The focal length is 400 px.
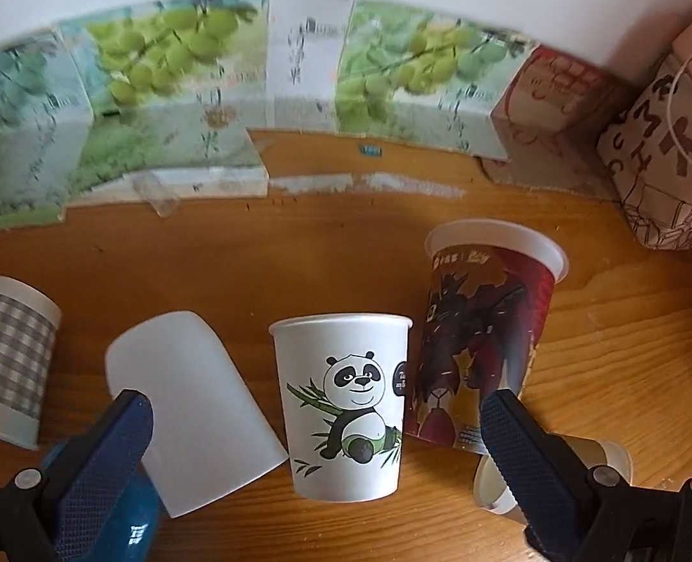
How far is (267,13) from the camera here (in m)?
0.226

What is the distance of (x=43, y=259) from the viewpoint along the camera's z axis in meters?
0.216

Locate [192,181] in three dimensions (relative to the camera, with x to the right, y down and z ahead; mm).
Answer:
(-107, -71, 257)

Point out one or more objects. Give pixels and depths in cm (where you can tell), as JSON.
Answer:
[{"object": "tall red printed cup", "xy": [489, 339], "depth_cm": 18.3}, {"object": "plain white cup", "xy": [190, 409], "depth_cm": 15.7}, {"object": "panda cup", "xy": [344, 405], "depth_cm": 16.3}, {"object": "blue translucent cup", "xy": [113, 525]}, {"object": "checked cup", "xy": [2, 368], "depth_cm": 13.8}]

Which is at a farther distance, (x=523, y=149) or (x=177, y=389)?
(x=523, y=149)

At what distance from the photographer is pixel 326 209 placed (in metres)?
0.273

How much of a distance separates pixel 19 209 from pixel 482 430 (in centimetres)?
33.0

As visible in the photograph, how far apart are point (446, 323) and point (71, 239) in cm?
24.9

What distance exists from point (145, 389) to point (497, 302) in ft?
0.566

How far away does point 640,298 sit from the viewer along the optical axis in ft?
1.020

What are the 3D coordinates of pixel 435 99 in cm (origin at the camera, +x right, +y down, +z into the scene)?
(8.4, -16.4, 32.6)

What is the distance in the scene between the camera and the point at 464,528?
0.673 feet

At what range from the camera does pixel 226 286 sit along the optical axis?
0.778 feet

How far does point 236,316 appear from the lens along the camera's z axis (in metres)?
0.231

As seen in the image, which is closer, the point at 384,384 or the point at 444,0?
the point at 384,384

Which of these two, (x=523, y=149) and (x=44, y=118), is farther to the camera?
(x=523, y=149)

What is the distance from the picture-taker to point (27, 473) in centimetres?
5.8

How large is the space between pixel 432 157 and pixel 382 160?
0.152 ft
